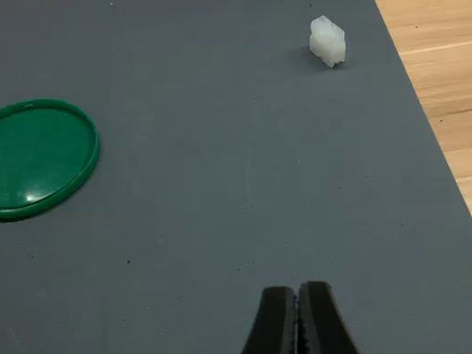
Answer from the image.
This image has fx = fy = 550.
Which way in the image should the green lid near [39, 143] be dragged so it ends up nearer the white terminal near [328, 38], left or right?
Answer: right
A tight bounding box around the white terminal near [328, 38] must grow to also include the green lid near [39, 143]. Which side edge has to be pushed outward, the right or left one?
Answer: left
